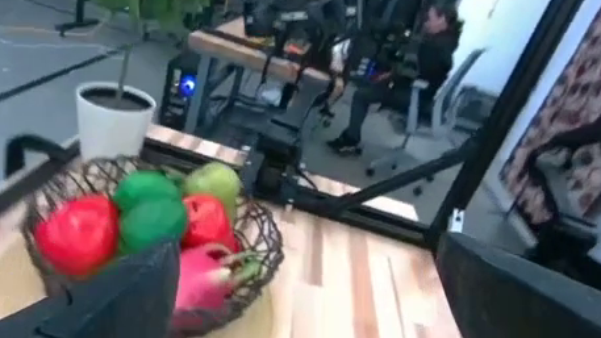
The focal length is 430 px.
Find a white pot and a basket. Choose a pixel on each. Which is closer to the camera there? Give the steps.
White pot: at (112, 128), depth ≈ 71.6 cm
Basket: at (91, 179), depth ≈ 60.7 cm
Depths: 60.7 < 71.6
Closer: basket
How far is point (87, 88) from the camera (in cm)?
75.1
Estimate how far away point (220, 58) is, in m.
2.088
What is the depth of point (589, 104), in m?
2.472
